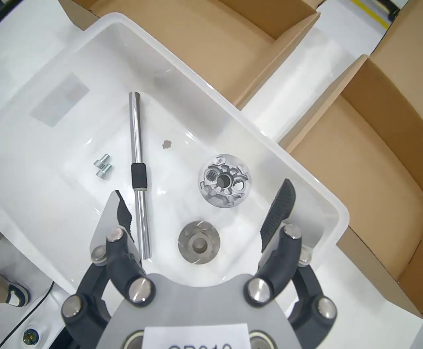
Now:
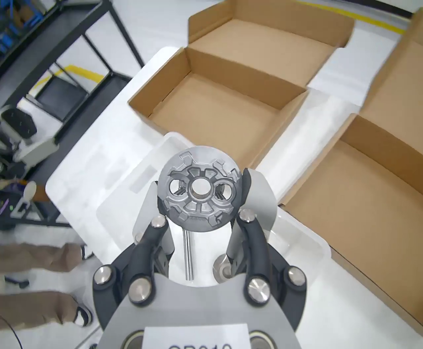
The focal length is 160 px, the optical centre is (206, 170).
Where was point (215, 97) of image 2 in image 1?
[189, 6]
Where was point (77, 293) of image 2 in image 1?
[6, 271]
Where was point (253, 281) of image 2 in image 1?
on the gripper
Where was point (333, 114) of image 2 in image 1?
[331, 61]
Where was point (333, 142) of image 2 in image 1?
[344, 83]
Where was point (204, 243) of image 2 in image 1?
[166, 208]
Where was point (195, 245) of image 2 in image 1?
[153, 211]
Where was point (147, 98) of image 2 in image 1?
out of view
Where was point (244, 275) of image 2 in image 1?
on the gripper
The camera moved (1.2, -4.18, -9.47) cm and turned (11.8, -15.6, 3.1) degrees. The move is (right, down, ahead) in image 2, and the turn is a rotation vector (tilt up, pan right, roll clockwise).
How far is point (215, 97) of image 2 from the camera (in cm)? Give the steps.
Same point in image 1: (189, 6)
Lens distortion: too large to triangulate
Depth ≈ 41.1 cm
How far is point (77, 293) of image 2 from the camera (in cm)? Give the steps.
Same point in image 1: (6, 271)
Lens distortion: too large to triangulate
Depth ≈ 95.5 cm
